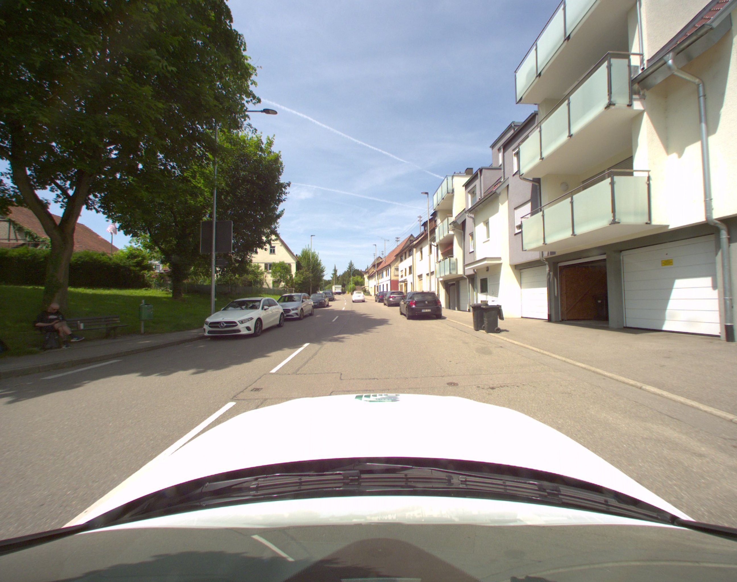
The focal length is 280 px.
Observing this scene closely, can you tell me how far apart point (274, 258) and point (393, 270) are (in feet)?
59.2

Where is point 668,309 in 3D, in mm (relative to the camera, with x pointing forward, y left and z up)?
(7093, -7584, -502)

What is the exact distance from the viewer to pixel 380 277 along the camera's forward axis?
52.1 meters

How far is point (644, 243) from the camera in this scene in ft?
24.3

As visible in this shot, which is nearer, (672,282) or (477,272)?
(672,282)

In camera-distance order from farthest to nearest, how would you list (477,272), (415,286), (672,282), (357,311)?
(415,286)
(357,311)
(477,272)
(672,282)

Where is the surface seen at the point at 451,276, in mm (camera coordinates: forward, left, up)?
(20736, -5862, 953)

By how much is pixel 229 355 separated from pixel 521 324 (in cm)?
984

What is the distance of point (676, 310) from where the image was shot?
691cm

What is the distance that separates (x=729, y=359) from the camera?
6.00 meters

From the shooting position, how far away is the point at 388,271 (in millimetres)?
45647

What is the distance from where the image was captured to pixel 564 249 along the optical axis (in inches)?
383

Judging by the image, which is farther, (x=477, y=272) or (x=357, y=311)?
(x=357, y=311)

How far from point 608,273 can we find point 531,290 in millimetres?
4132

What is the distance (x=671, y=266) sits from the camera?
7.01 meters

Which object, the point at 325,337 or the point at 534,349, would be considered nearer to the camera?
the point at 534,349

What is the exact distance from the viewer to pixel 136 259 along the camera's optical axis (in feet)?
71.9

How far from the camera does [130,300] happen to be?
1517cm

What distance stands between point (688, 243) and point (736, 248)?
1078mm

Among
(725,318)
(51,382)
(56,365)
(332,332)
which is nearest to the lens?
(51,382)

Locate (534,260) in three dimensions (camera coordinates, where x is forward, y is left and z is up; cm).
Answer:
(1181, -690, 121)

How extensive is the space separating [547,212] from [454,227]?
10.2 meters

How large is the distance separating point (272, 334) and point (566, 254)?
11251 millimetres
